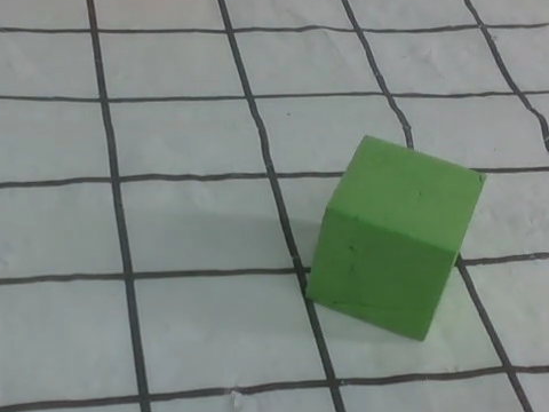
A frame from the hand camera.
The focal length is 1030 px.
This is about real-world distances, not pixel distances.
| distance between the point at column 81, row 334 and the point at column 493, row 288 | 11.7 cm |
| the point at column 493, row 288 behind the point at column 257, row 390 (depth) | 3.9 cm |
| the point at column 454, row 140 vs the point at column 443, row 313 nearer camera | The point at column 443, row 313 |
